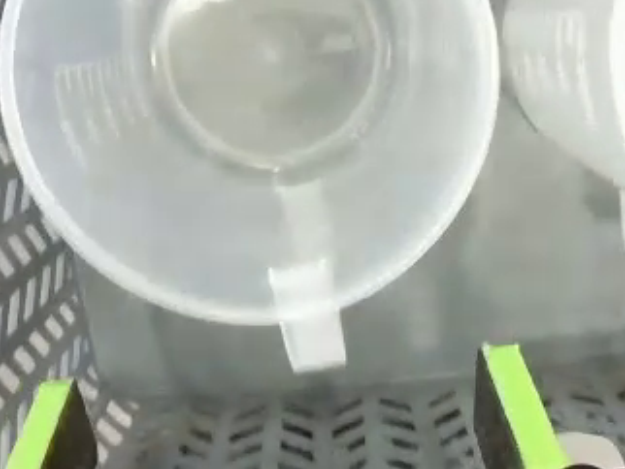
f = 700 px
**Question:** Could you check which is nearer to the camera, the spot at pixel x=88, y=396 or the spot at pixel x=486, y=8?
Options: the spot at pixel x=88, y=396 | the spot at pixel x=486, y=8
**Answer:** the spot at pixel x=486, y=8

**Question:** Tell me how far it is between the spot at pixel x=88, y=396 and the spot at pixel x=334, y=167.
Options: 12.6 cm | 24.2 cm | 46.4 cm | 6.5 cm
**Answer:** 12.6 cm

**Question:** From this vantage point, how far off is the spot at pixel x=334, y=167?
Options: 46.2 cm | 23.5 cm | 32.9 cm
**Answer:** 23.5 cm

